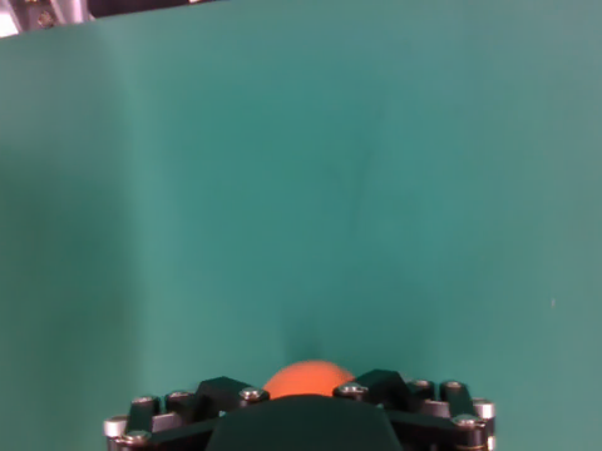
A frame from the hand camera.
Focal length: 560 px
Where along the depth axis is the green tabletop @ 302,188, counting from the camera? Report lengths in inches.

Close to 12.4 in.

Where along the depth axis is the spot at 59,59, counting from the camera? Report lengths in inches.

Close to 13.0 in.

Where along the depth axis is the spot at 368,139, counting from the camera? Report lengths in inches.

Close to 12.4 in.

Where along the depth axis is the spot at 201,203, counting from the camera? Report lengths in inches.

Close to 12.5 in.

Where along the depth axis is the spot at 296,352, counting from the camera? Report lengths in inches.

Close to 12.1 in.

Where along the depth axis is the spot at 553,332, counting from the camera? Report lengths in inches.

Close to 11.8 in.

